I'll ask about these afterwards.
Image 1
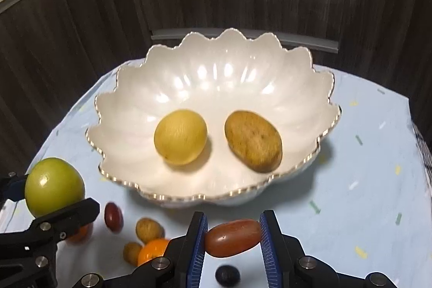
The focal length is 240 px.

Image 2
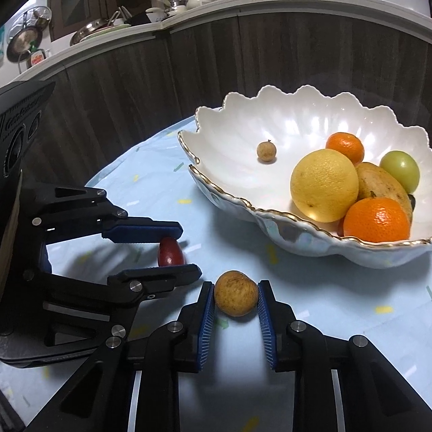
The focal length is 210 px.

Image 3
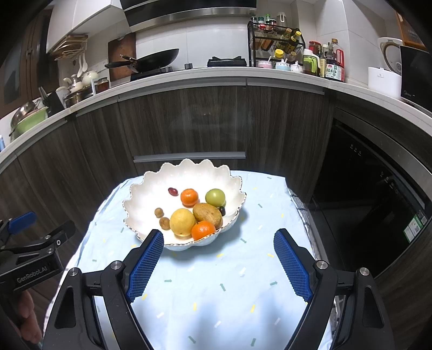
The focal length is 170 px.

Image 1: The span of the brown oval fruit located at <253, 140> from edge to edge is 2 inches.
